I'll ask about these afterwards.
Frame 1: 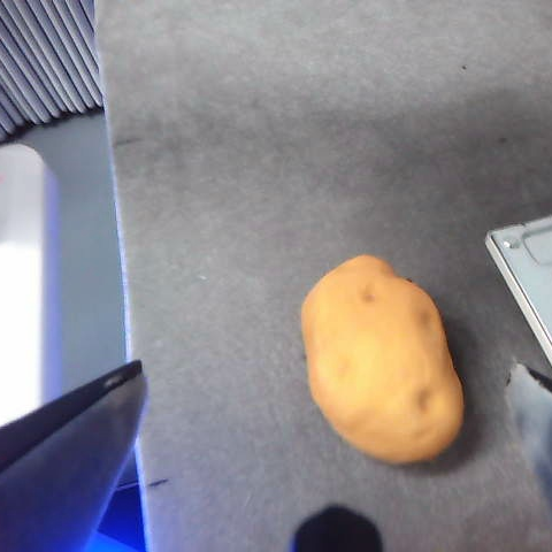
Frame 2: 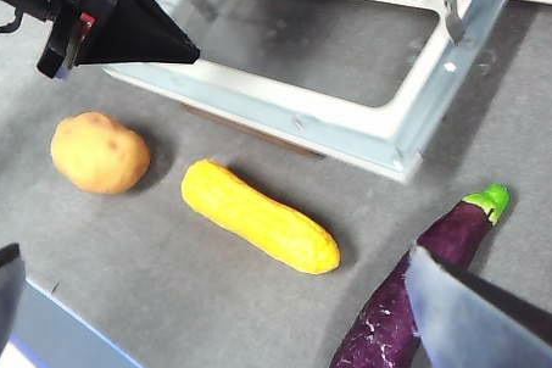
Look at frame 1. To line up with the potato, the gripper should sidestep right.
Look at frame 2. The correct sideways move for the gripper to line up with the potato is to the left.
